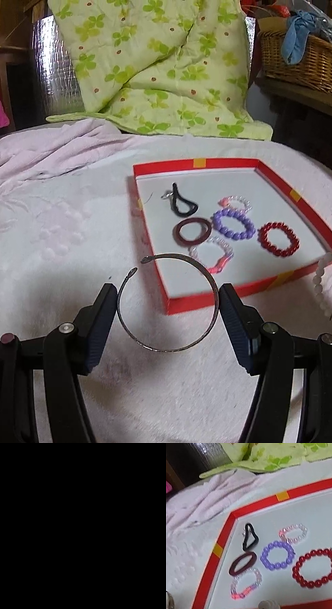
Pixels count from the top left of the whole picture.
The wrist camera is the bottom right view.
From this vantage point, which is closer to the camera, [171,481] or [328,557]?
[328,557]

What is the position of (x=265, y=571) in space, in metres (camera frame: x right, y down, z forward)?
(0.024, 0.067, 0.270)

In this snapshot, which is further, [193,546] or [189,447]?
[189,447]

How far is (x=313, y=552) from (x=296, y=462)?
0.461m

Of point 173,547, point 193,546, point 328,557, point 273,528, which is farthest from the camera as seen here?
point 173,547

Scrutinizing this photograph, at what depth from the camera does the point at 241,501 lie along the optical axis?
593mm

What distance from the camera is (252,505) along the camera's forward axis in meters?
0.424

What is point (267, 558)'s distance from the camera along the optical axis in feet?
0.951

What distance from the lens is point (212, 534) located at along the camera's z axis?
478 millimetres

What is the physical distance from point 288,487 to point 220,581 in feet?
1.035

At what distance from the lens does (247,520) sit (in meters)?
0.426

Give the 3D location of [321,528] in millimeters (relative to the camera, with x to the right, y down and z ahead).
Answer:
(115, 1, 287)

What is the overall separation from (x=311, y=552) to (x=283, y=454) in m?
0.559

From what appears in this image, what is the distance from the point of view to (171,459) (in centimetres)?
98.6

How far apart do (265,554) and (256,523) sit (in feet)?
0.360

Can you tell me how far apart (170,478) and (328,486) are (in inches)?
33.87

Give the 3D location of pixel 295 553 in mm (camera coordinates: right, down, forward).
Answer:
(69, 40, 268)

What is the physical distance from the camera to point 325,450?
0.593 metres

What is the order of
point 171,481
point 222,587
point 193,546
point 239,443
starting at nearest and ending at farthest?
1. point 222,587
2. point 193,546
3. point 239,443
4. point 171,481

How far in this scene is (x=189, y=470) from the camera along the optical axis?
3.564 ft

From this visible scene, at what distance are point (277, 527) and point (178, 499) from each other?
1.810ft

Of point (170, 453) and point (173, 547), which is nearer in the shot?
point (173, 547)

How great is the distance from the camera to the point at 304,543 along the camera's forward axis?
277 mm
